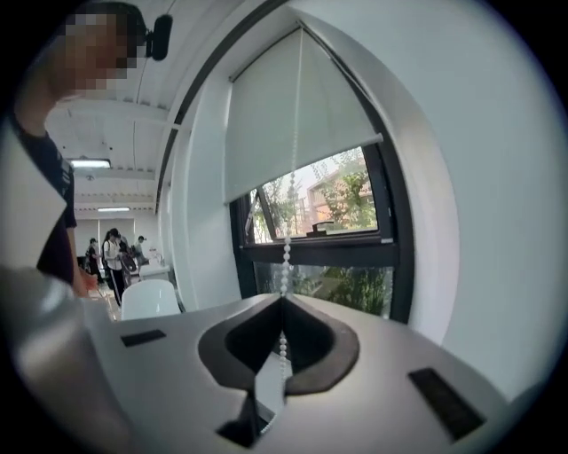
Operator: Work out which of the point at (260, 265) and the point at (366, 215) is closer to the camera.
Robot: the point at (366, 215)
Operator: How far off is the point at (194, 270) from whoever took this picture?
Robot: 55.6 centimeters
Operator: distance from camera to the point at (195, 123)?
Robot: 58.1 centimeters
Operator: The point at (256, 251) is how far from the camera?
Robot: 66.8 centimeters
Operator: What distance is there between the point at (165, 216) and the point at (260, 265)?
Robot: 276.5 centimeters
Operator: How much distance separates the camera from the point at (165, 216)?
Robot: 222.5 centimeters
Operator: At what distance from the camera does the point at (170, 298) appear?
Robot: 110.9 centimeters
